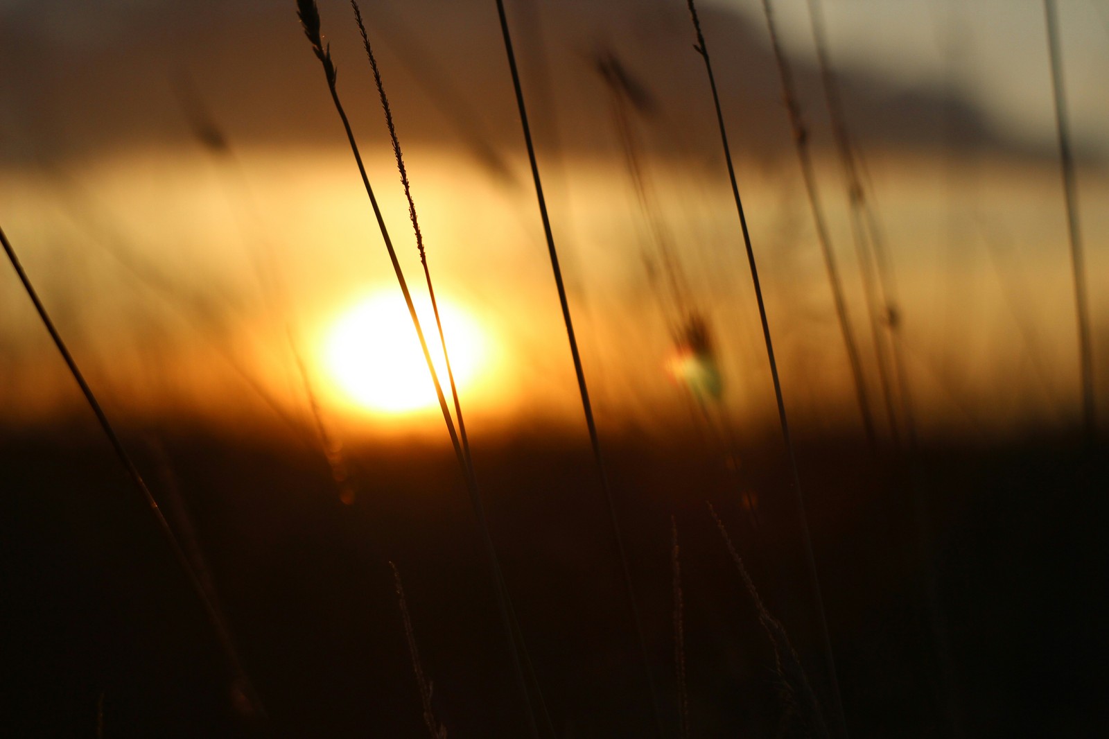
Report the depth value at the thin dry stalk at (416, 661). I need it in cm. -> 36.2 cm
